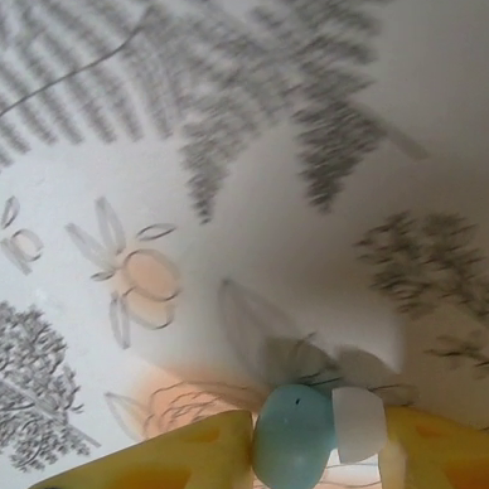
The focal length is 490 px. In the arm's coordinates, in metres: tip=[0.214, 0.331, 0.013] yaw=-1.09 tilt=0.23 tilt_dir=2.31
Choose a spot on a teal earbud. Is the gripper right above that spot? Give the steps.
Teal earbud: at (293, 439)
Spot straight below the gripper: (317, 430)
Error right in the picture ≈ -0.002 m
Error up in the picture ≈ 0.005 m
Picture right, in the arm's axes = (cos(yaw), sin(yaw)) = (cos(-1.09), sin(-1.09)) = (0.462, -0.887)
Picture up, in the arm's axes = (-sin(yaw), cos(yaw)) = (0.887, 0.462)
Move = error right × picture right + error up × picture up = -0.002 × (0.462, -0.887) + 0.005 × (0.887, 0.462) = (0.004, 0.004) m
New position = tip + move = (0.214, 0.331) + (0.004, 0.004) = (0.218, 0.335) m
Length of the move = √(0.004² + 0.004²) = 0.006 m
Lined up (within 0.02 m)? 0.006 < 0.02, so yes
